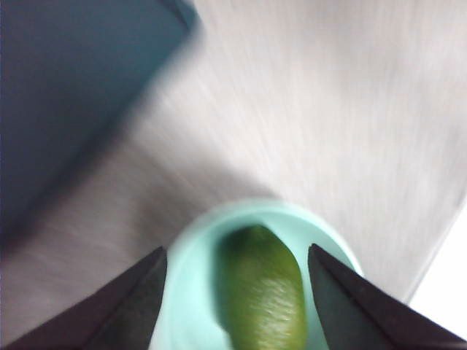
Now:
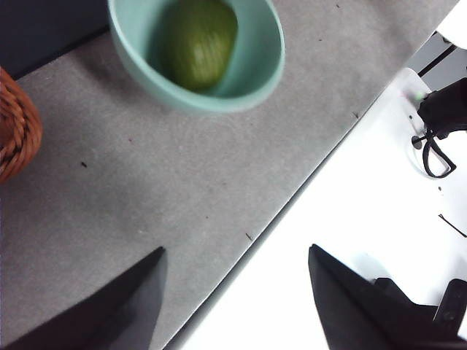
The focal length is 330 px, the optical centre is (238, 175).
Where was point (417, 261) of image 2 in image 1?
out of view
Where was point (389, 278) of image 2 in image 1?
out of view
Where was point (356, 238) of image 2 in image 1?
out of view
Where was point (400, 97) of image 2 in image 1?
out of view
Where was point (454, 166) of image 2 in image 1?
out of view
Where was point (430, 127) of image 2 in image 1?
out of view
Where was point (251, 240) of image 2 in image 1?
out of view
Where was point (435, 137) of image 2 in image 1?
out of view
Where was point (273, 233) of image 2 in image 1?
out of view
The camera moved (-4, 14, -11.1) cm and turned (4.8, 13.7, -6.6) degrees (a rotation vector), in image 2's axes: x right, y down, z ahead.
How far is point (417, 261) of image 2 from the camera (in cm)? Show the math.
Same point in image 1: out of view, so can't triangulate
Depth by eye ≈ 40.6 cm
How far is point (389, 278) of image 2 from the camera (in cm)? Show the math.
Same point in image 1: out of view, so can't triangulate
Depth by eye ≈ 37.6 cm
